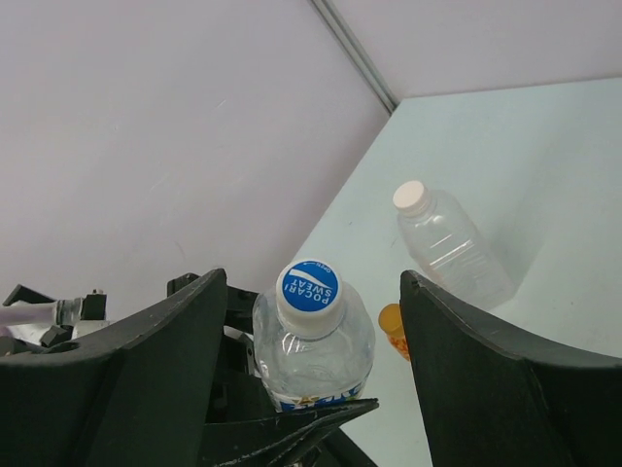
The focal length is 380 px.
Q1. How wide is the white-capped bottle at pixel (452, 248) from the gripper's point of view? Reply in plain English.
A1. To grasp the white-capped bottle at pixel (452, 248), the gripper must open about 3.1 inches.

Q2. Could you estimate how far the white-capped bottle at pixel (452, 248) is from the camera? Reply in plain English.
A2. The distance from the camera to the white-capped bottle at pixel (452, 248) is 17.2 inches.

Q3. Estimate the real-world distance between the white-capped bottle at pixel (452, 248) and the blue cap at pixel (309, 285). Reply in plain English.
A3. Measured in 3D, the distance from the white-capped bottle at pixel (452, 248) to the blue cap at pixel (309, 285) is 11.9 inches.

